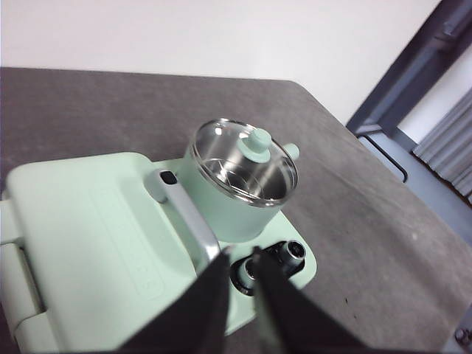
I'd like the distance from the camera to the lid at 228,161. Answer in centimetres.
48.6 centimetres
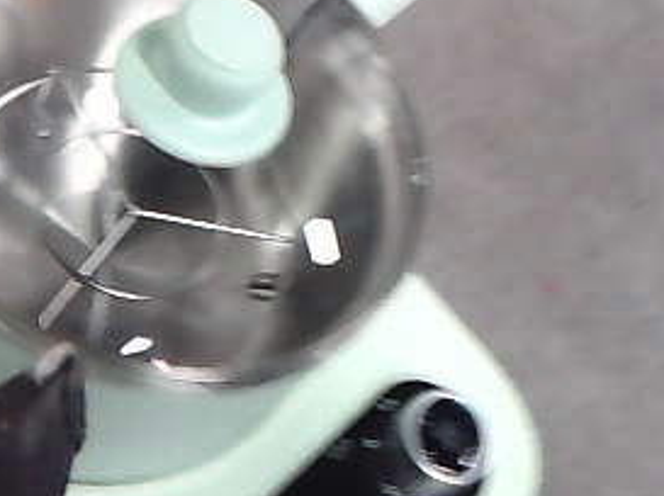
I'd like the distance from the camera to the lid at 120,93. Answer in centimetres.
28.9 centimetres
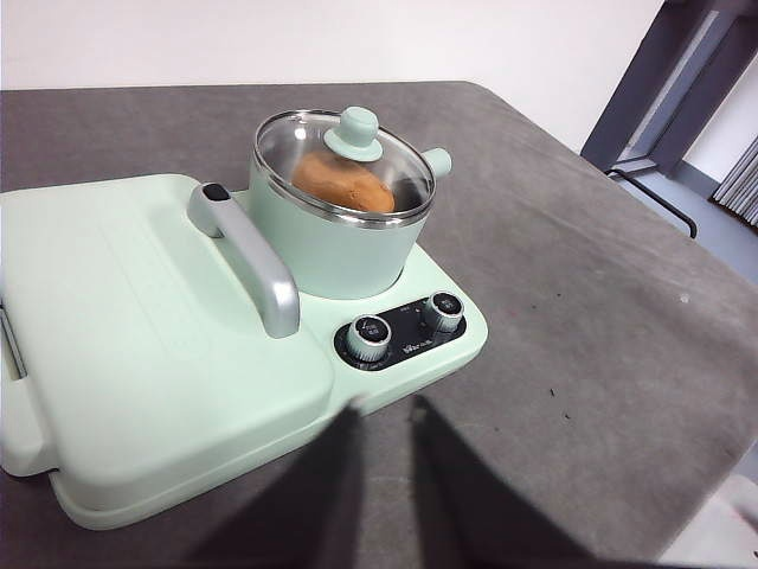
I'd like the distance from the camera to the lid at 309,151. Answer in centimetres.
48.4 centimetres
